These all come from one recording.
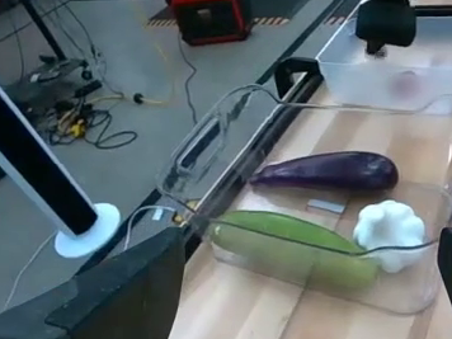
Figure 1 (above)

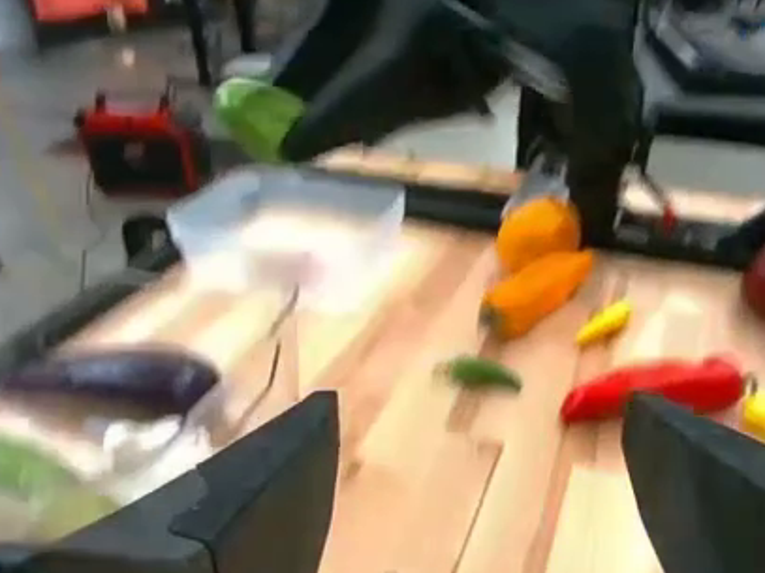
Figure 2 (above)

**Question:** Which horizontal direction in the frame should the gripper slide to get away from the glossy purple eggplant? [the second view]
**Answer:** Right

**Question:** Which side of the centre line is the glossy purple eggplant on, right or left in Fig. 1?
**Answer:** Right

